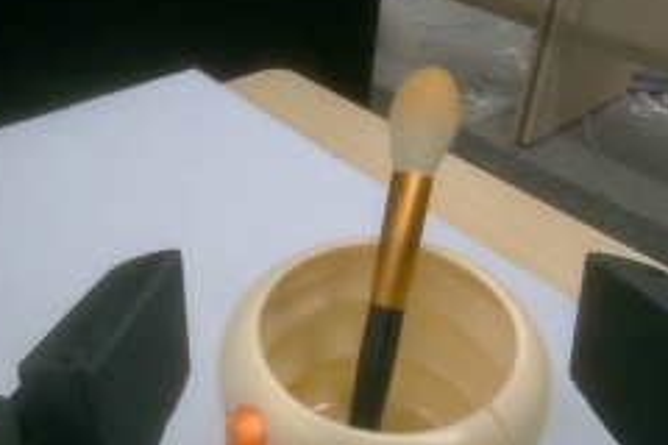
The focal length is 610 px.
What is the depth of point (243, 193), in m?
0.406
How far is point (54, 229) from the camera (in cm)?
37.1
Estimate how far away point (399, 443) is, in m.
0.153
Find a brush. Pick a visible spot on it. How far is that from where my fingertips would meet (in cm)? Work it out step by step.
Where the fingertips would meet: pixel (372, 283), depth ≈ 11.2 cm
Brush: pixel (427, 104), depth ≈ 19.3 cm
Forward = object depth − fingertip depth = 19.3 − 11.2 = 8.1 cm
Right of the fingertips ≈ 2.4 cm
Down from the fingertips ≈ -5.2 cm
Distance = √(forward² + right² + down²) = √(8.1² + 2.4² + (-5.2)²) = 9.9 cm
